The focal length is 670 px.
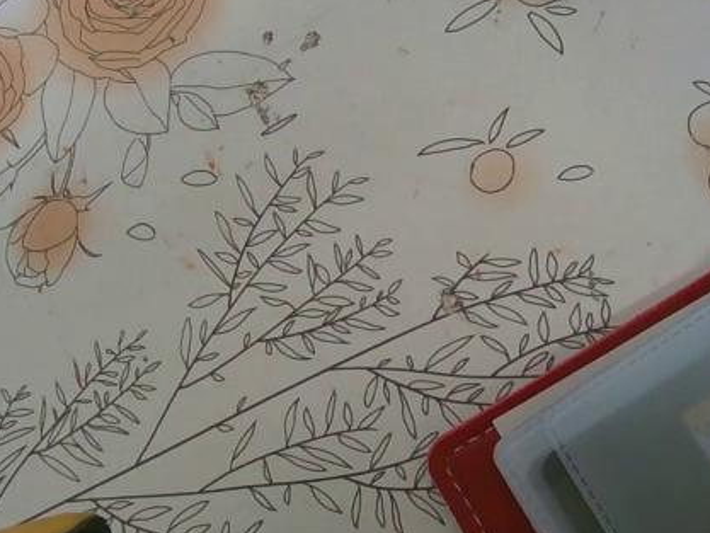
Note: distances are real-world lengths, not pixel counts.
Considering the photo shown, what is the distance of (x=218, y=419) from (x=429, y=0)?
0.09 m

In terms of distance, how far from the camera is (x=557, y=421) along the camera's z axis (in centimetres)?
9.9

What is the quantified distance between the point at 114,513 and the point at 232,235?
5.7 cm

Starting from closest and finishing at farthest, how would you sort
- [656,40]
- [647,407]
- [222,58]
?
[647,407] → [656,40] → [222,58]

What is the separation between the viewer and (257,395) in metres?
0.12

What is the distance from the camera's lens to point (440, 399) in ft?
0.38

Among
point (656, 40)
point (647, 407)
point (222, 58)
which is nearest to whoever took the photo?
point (647, 407)

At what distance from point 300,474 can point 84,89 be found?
9.2cm

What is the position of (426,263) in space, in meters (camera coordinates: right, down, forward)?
(0.013, -0.001, 0.121)

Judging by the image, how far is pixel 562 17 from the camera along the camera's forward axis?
122 mm

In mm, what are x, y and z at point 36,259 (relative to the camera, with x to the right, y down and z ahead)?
(-65, -1, 143)

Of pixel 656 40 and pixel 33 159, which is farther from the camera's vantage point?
pixel 33 159

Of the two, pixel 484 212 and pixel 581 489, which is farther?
pixel 484 212

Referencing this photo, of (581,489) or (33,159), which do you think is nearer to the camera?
(581,489)

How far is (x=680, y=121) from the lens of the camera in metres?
0.11

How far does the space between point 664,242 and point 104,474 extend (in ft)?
0.37

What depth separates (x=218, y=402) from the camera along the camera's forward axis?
0.417 feet

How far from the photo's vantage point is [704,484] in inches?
3.61

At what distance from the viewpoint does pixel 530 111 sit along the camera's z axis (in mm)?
121

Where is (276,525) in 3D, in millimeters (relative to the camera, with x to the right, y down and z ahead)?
(-14, 46, 120)

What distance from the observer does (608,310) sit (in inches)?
4.35

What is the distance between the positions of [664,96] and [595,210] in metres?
0.02

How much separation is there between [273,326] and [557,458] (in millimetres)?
57
